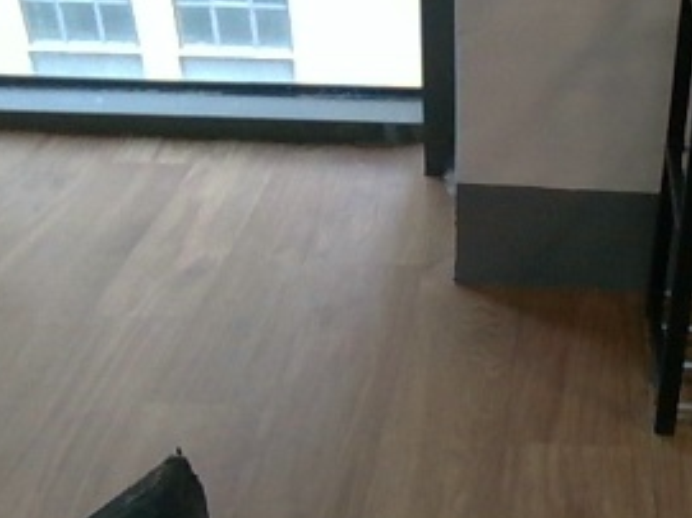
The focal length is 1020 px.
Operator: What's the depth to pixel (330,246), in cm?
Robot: I'd estimate 117.0 cm.
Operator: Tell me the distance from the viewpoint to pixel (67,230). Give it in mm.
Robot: The camera is 1250 mm from pixel (67,230).
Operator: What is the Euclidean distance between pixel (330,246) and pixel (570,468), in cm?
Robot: Estimated: 44.9 cm.
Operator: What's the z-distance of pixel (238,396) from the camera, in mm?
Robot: Looks like 936 mm.
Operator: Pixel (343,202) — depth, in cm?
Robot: 126.8 cm from the camera.
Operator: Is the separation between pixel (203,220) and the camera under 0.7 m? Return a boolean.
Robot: False
